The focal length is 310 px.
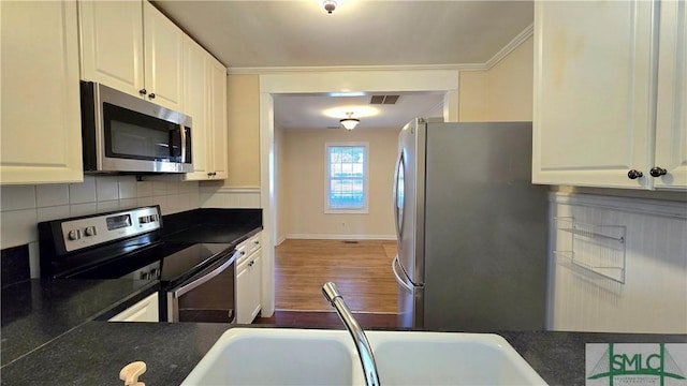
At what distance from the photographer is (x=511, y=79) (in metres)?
2.25

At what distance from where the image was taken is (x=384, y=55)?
7.89 ft

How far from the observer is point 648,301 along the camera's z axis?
3.71ft

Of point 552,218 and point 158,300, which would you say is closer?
point 158,300

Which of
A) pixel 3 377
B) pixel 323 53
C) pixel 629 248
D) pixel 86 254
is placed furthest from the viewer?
pixel 323 53

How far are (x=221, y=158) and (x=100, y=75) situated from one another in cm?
136

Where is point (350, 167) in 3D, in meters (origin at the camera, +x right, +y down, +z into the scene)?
(0.15, -0.54, 6.57)

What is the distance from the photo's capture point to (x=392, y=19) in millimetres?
1875

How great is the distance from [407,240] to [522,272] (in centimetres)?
64

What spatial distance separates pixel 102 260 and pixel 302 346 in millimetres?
1278

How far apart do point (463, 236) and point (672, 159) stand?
1.01m

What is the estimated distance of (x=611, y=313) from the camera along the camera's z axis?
4.25ft

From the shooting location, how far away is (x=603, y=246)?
1.32 metres

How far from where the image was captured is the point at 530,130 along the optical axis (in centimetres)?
163

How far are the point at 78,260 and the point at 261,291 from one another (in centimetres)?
158

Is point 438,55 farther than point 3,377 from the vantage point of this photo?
Yes

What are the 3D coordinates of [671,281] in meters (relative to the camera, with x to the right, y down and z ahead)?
(1.12, 0.30, 1.05)

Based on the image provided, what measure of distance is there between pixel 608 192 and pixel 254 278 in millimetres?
2419

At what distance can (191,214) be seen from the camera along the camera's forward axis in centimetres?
268

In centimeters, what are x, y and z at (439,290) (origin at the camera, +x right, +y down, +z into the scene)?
(53, 54, 170)

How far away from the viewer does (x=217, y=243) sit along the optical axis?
6.63 ft

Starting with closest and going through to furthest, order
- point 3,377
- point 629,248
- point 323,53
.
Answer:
point 3,377
point 629,248
point 323,53

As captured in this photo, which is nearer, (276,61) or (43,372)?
(43,372)
